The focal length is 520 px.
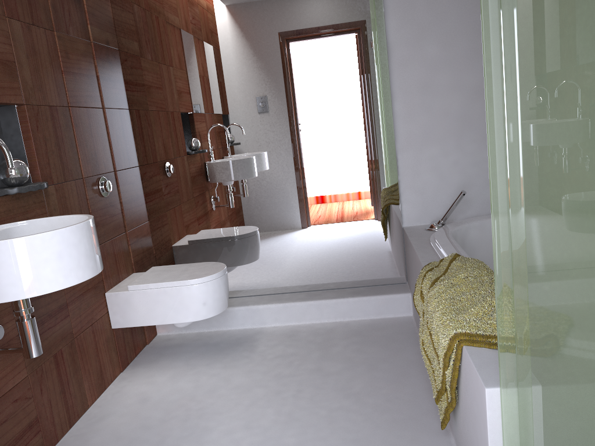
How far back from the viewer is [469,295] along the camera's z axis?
1.56 metres

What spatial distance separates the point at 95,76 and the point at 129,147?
431 mm

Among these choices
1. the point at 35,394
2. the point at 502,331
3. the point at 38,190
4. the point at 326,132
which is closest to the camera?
the point at 502,331

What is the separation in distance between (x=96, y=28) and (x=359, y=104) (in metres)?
1.39

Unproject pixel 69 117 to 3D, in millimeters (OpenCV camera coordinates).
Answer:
(-1002, -463, 2263)

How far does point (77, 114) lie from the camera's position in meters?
2.32

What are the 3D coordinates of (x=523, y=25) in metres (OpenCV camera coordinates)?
(0.37, -0.33, 0.85)

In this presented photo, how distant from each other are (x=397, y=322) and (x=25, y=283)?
1.86m

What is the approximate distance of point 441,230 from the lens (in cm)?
253

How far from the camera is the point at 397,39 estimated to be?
268 centimetres

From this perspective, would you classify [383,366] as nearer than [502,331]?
No

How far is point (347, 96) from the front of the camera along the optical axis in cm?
274

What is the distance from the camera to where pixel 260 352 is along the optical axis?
254cm

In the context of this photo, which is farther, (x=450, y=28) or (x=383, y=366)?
(x=450, y=28)

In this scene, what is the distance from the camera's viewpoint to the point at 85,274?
150 centimetres

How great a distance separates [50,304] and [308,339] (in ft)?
4.02

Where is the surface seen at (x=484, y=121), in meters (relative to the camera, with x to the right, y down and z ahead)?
(0.98, -0.54, 2.72)

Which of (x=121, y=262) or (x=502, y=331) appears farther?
(x=121, y=262)

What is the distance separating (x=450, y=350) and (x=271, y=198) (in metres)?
1.65

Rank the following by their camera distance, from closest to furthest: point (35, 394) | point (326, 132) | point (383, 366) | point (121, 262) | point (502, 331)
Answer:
point (502, 331) → point (35, 394) → point (383, 366) → point (121, 262) → point (326, 132)

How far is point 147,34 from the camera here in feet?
9.11

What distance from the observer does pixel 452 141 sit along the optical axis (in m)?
2.75

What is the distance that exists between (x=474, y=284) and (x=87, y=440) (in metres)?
1.53
